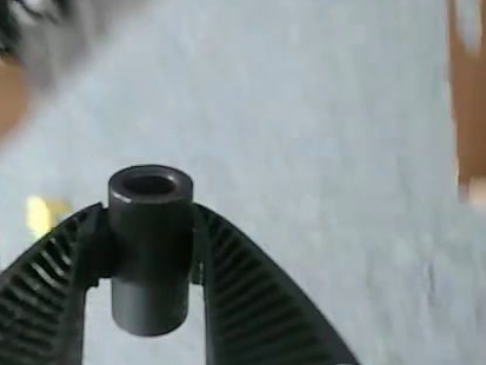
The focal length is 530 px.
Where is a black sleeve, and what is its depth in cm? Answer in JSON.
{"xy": [150, 279], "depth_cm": 12.6}
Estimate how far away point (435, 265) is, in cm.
26.9
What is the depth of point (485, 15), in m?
0.25
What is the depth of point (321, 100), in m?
0.32
